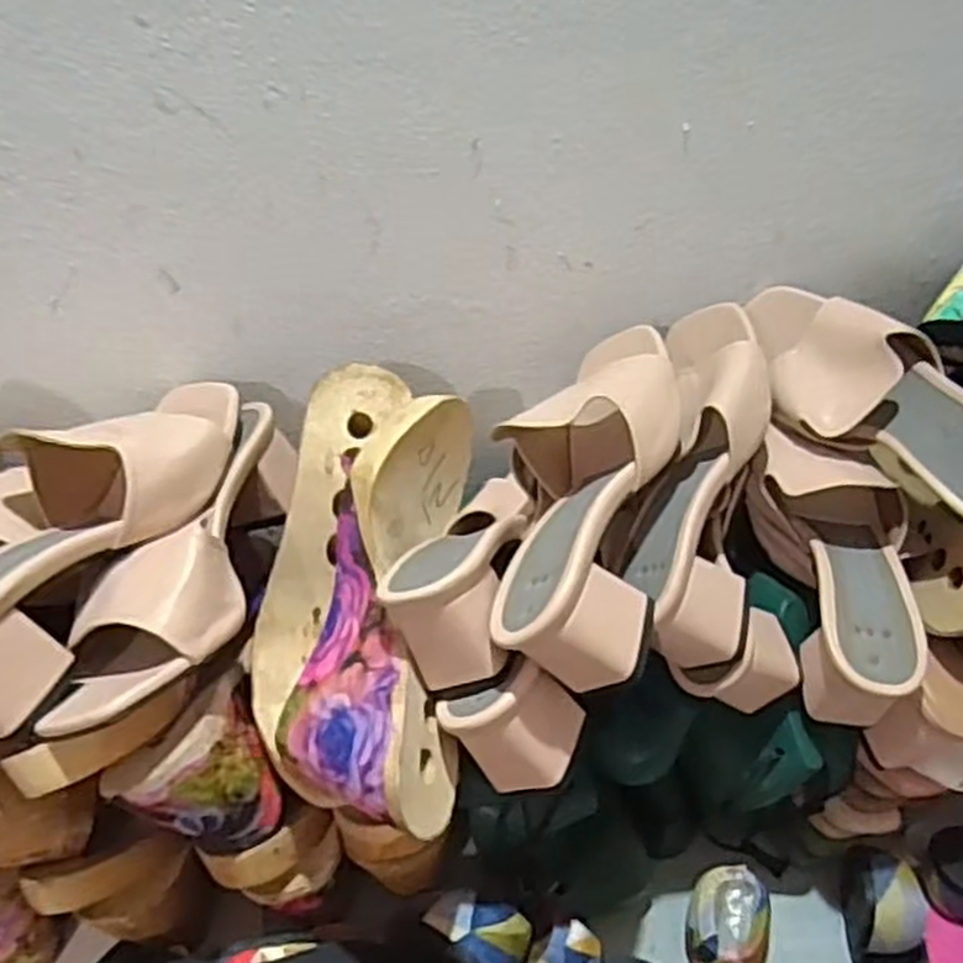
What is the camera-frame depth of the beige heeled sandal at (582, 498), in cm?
50.8
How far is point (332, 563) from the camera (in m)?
0.469
